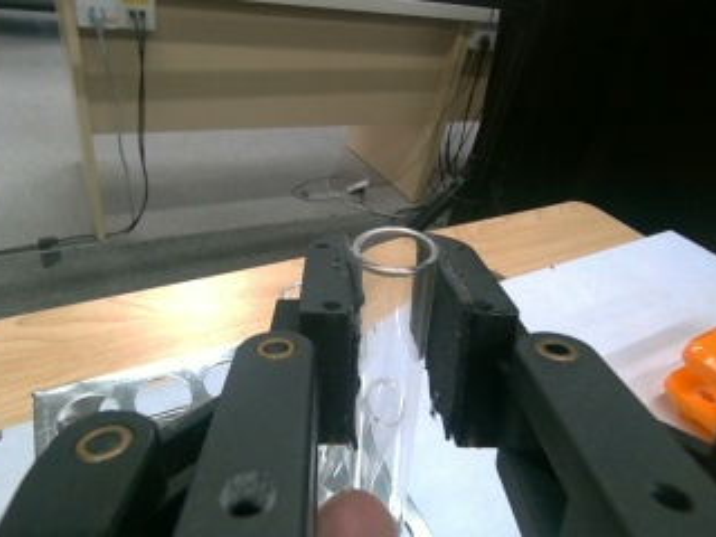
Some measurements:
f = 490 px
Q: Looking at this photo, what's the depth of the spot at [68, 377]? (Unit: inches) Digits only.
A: 10.6
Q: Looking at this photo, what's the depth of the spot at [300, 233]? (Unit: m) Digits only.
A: 1.670
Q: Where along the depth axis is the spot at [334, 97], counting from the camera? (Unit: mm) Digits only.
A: 1571
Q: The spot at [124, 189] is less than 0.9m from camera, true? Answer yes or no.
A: no
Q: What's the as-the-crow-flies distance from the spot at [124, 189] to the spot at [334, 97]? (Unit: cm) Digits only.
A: 81.7
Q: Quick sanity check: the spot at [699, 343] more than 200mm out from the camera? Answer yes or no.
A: yes
